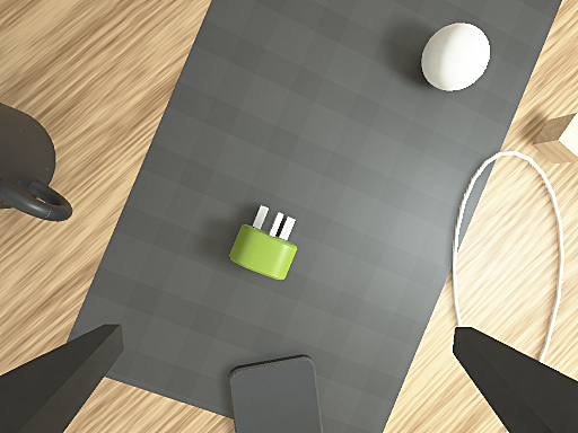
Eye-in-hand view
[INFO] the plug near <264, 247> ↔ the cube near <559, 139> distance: 245 millimetres
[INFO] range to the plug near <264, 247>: 258 millimetres
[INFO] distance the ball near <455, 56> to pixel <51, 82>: 286 millimetres
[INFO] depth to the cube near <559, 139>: 293 millimetres
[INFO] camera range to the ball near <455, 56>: 261 millimetres
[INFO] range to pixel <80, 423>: 280 millimetres
